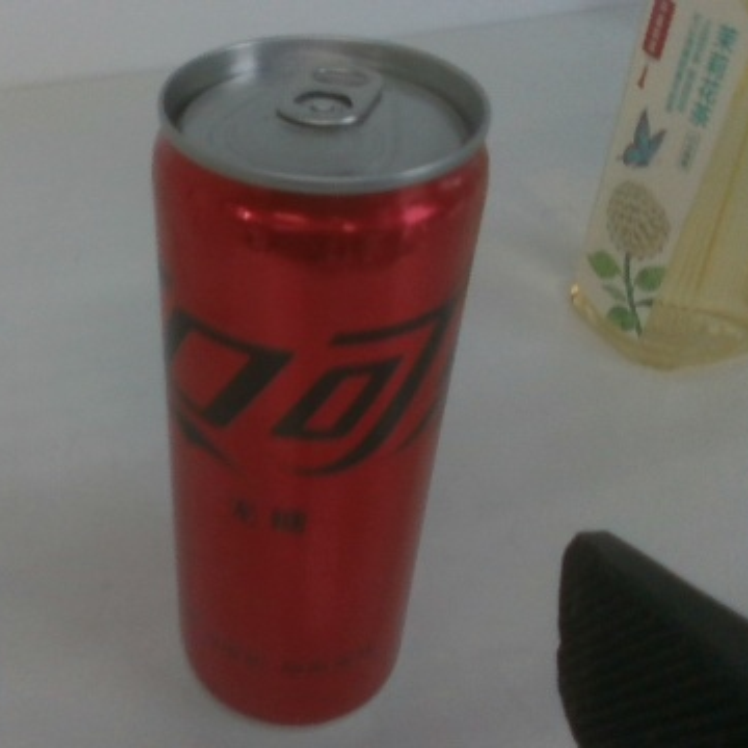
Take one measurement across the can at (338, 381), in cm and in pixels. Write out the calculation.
Actual size ≈ 5.4 cm
Edge pixels: (168, 377), (446, 385)
Size in the image = √((446 - 168)² + (385 - 377)²) = 278 px
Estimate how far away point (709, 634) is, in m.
0.089
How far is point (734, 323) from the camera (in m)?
0.329
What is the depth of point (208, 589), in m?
0.202
